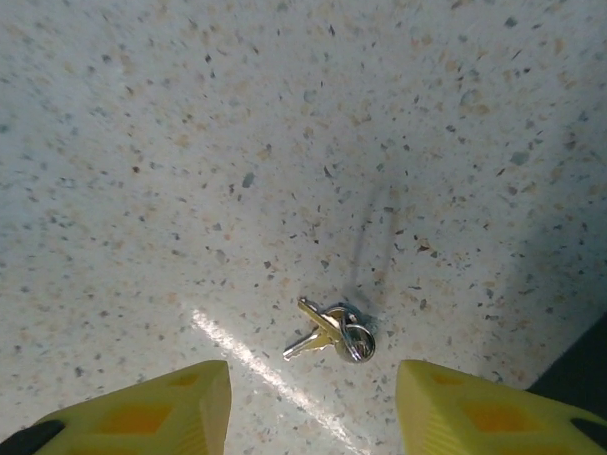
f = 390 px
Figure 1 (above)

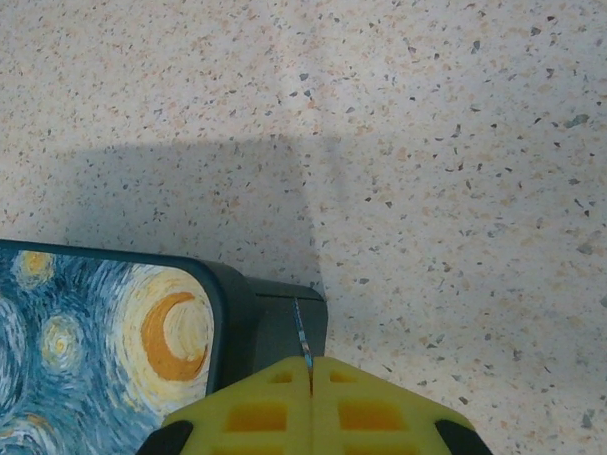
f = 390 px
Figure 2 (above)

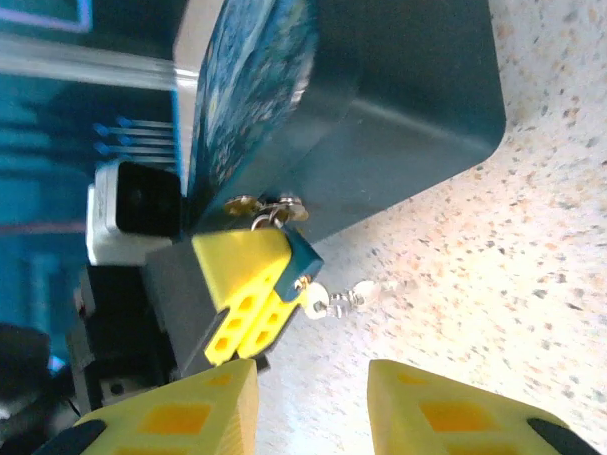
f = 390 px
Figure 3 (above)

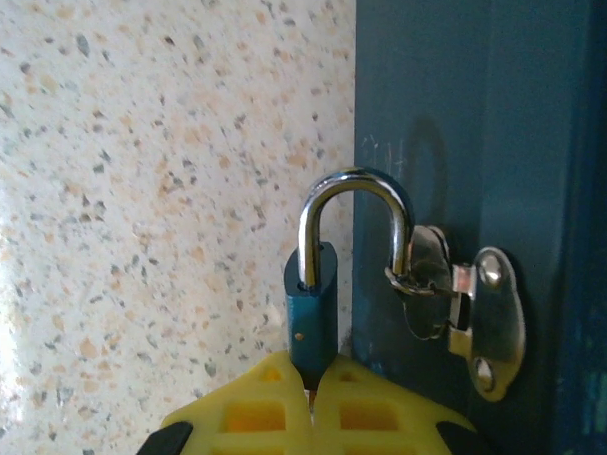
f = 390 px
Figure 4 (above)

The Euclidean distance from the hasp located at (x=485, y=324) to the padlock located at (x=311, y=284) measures 33mm.
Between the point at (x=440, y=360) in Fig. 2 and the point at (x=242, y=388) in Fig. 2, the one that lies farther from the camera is the point at (x=440, y=360) in Fig. 2.
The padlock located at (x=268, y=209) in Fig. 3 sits 171mm from the camera.
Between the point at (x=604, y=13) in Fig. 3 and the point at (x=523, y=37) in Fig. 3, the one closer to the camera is the point at (x=604, y=13) in Fig. 3.
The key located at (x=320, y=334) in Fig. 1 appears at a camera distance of 135mm.
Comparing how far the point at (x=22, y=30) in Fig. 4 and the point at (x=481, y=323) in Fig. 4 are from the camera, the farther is the point at (x=22, y=30) in Fig. 4.
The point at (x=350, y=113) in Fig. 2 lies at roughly 166mm from the camera.
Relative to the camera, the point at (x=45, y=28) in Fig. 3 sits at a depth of 657mm.
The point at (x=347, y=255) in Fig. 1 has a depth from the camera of 131mm.
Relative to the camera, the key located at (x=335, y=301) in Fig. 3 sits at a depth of 159mm.
